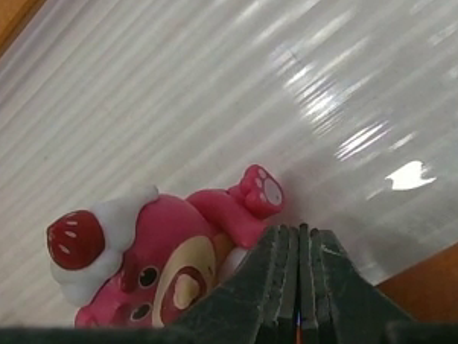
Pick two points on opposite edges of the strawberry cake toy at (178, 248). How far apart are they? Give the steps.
True size: about 5.3 cm
Endpoints: (61, 287), (263, 221)
Size in the image = sqrt((263 - 61)^2 + (287 - 221)^2) = 213 px
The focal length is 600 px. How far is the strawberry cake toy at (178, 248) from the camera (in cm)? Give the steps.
Distance from the camera = focal length * true size / size in the image = 600 * 5.3 / 213 = 14.9 cm
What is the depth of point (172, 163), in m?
0.201
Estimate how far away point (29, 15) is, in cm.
24.4
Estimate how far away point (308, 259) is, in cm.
12.0
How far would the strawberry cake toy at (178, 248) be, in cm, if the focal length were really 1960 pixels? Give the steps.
Distance from the camera = focal length * true size / size in the image = 1960 * 5.3 / 213 = 48.8 cm
